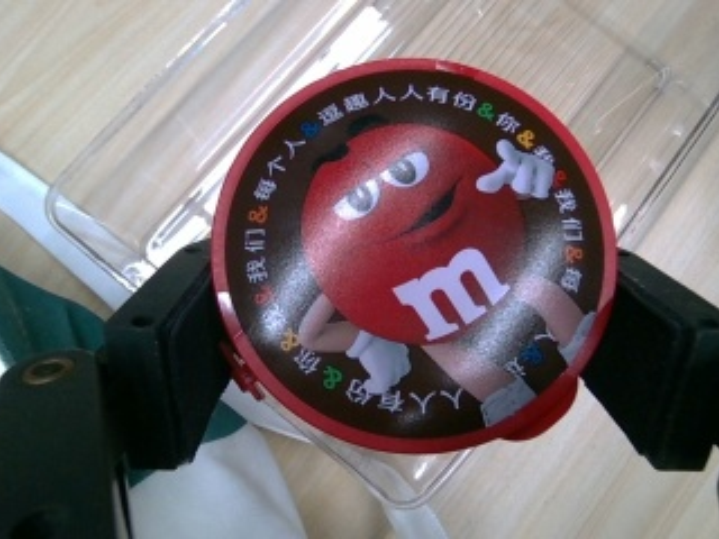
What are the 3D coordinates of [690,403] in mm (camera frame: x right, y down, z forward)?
(50, 20, 72)

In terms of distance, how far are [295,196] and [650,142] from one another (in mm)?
247

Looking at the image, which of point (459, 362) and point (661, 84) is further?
point (661, 84)

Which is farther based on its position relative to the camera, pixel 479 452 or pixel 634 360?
pixel 479 452

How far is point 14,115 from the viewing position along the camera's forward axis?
243 millimetres

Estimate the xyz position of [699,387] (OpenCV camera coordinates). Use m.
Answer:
(0.051, 0.018, 0.071)

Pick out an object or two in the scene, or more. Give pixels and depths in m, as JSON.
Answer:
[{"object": "round red candy tin", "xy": [412, 252], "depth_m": 0.083}]

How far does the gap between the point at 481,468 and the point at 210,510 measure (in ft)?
0.412

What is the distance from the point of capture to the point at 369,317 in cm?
8.2

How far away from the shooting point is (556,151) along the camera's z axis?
84 millimetres

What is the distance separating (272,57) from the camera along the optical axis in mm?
253

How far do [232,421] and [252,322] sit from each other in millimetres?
126

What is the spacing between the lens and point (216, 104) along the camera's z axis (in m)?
0.248

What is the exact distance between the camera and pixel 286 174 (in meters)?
0.085

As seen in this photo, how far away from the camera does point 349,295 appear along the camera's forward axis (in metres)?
0.082

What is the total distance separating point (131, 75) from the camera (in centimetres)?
24.8

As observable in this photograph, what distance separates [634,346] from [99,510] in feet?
0.263

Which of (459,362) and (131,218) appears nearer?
(459,362)
